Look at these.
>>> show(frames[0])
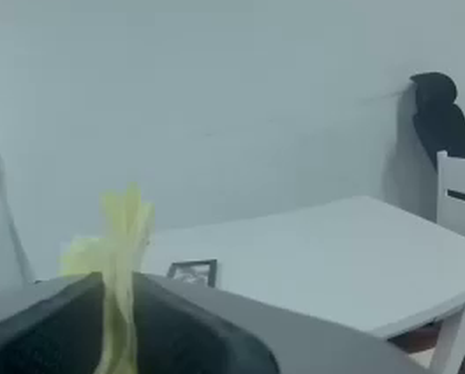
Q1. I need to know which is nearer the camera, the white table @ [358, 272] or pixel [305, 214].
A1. the white table @ [358, 272]

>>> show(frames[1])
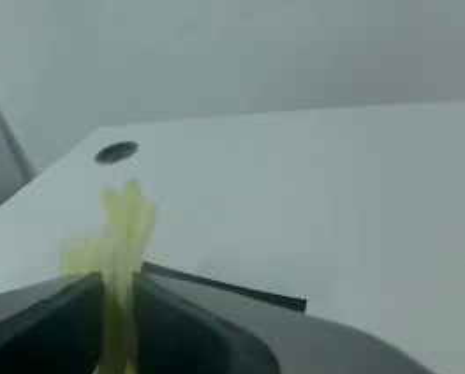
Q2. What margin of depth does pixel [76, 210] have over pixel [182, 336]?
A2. 170 mm

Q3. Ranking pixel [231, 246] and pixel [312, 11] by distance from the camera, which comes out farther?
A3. pixel [312, 11]

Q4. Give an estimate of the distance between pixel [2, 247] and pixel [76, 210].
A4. 91 mm

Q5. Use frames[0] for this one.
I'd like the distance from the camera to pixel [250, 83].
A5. 1119 mm

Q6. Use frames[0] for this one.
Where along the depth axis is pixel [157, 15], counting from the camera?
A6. 1010 mm

